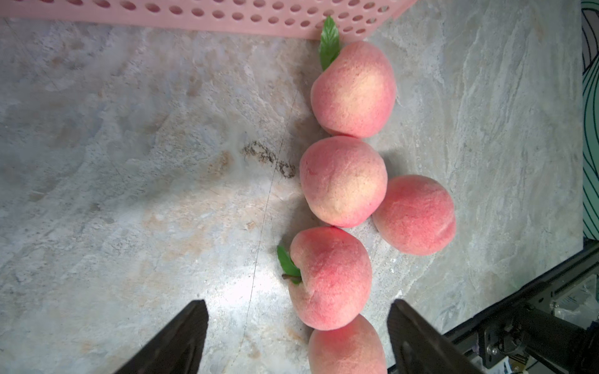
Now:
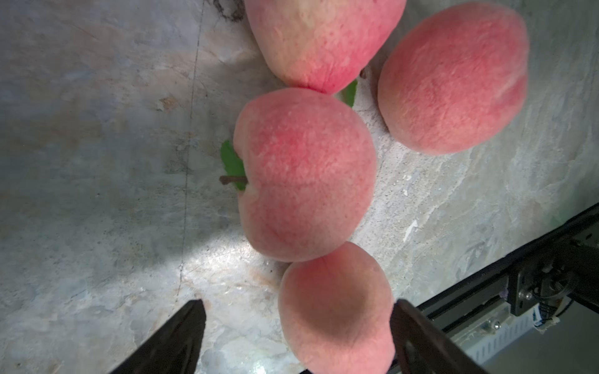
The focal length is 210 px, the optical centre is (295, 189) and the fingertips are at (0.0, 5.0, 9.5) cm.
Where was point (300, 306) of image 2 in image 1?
[326, 358]
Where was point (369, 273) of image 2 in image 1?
[369, 336]
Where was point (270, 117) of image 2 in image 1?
[320, 258]
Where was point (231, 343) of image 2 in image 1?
out of view
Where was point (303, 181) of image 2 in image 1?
[336, 291]
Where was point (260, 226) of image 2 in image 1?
[310, 311]
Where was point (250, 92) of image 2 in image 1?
[295, 215]
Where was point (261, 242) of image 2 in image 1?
[310, 320]
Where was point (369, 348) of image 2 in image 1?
out of view
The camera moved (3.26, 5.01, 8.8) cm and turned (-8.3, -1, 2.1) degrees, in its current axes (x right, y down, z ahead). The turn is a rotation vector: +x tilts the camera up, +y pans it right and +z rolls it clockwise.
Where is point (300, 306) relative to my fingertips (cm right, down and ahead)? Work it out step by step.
Same point in image 1: (326, 358)
Lens distortion: small
Without the rotation = (326, 358) rotated by (8.3, 1, -2.1) degrees = (332, 312)
Shift in x = 332 - 300 = 32 px
Pixels from centre = 332 - 295 = 37 px
Depth = (focal length * move right - pixels from centre * move ahead) / shift = (210 * 3.26 - 37 * 8.8) / 32 = (684.6 - 325.6) / 32 = 359 / 32 = 11.2 cm
Right of the camera: about 0.2 cm
Down from the camera: about 5.8 cm
From the fingertips = (right, down, depth) - fingertips = (0.2, 5.8, 11.2) - (0.0, 5.0, 9.5) = (0.2, 0.8, 1.7) cm
Between the fingers? maybe
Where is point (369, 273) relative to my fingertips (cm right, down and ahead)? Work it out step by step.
Same point in image 1: (369, 336)
Lens distortion: small, but non-square pixels can throw off triangulation
Depth by eye: about 11.7 cm
Right of the camera: about 4.1 cm
Down from the camera: about 4.4 cm
From the fingertips = (right, down, depth) - fingertips = (4.1, 4.4, 11.7) - (0.0, 5.0, 9.5) = (4.1, -0.6, 2.2) cm
Between the fingers? no
